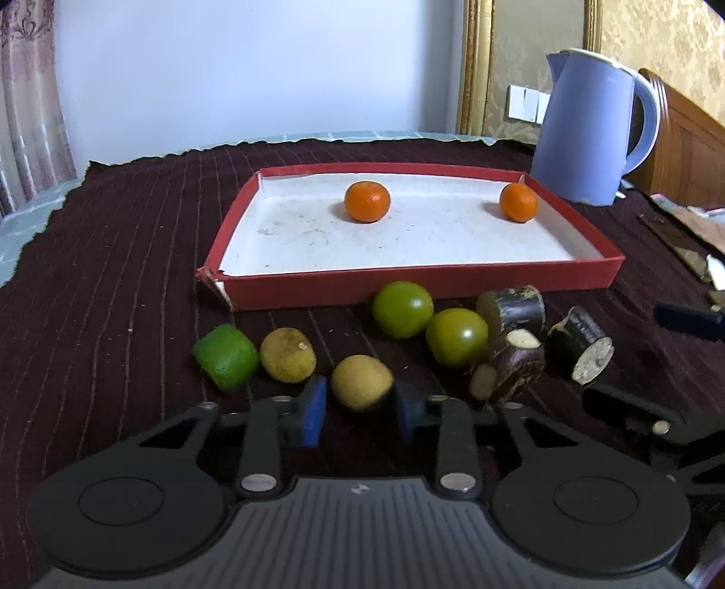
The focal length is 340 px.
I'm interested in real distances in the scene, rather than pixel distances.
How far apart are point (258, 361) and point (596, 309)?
0.248 metres

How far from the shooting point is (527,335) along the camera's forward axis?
0.509 ft

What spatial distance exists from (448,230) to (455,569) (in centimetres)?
29.0

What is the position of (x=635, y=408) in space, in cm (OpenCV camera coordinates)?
(11.9, 4.6, 10.4)

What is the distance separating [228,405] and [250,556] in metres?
0.129

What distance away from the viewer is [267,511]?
0.052 metres

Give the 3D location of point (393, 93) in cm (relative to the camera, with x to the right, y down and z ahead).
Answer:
(9.1, -55.5, 78.1)

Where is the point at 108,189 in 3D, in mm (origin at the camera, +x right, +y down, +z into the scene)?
(-409, -183, 420)

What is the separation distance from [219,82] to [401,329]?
0.896 meters

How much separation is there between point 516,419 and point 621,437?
0.414ft

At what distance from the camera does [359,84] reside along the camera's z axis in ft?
2.502

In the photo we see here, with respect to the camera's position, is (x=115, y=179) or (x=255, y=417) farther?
(x=115, y=179)

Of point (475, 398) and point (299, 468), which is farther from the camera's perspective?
point (475, 398)

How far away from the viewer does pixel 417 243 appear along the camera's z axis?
11.08 inches

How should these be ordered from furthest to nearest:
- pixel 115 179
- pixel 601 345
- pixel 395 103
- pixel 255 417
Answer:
pixel 395 103 > pixel 115 179 > pixel 601 345 > pixel 255 417

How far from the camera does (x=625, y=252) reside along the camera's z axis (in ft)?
0.975

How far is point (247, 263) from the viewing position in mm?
252

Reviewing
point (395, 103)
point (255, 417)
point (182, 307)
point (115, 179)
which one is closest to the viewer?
point (255, 417)

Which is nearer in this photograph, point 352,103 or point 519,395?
point 519,395

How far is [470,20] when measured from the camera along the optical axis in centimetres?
55.9

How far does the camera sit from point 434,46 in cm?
69.0

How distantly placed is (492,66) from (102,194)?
2.853 ft

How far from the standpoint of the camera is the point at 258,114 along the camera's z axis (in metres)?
0.793
